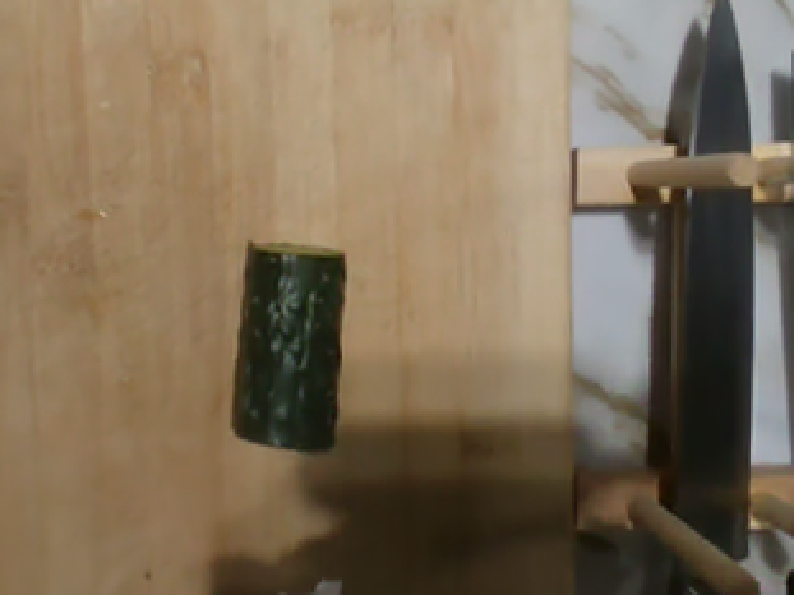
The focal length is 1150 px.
### Would a ruler show the cucumber at (287, 366) as wider than 0.02 m? Write 1 for yes and 0 for no.
1

### Along its longest axis, how long is the cucumber at (287, 366)? Reply in plain English.
I'd guess 0.062 m.

### I'd like the distance from the camera to the cucumber at (287, 366). Reply in plain English.
Approximately 0.350 m.

### Find the depth of the wooden board at (192, 60). Reply in plain English.
Somewhere near 0.373 m.

